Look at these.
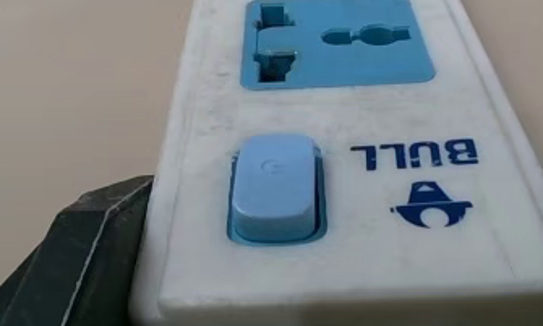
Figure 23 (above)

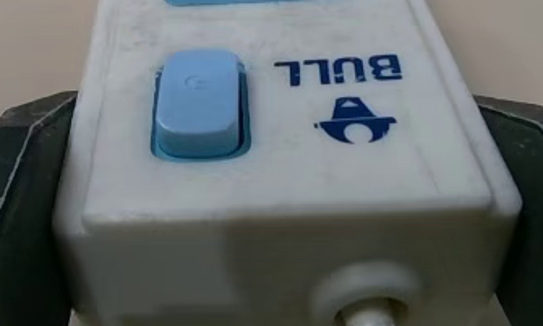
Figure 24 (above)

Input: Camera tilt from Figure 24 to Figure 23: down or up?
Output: up
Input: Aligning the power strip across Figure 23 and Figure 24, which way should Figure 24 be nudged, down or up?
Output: down
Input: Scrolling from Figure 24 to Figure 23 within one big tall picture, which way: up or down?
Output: up
